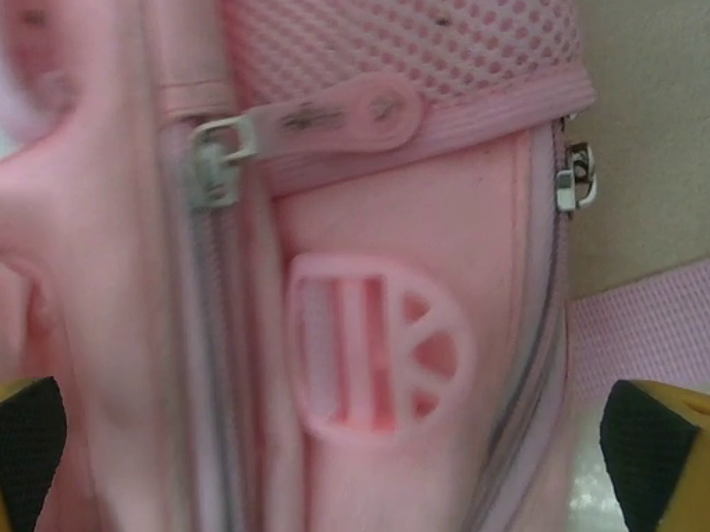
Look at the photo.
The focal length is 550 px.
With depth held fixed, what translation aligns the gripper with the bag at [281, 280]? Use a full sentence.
Before approaching the bag at [281, 280], the arm must first move 1.0 centimeters to the left and 0.8 centimeters up.
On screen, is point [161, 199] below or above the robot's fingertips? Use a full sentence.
In the photo, point [161, 199] is above the robot's fingertips.
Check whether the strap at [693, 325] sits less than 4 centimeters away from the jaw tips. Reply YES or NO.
NO.
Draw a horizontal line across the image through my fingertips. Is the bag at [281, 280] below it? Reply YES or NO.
NO.
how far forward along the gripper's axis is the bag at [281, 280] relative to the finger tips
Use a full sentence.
The along-axis distance from the fingertips to the bag at [281, 280] works out to 2.5 centimeters.
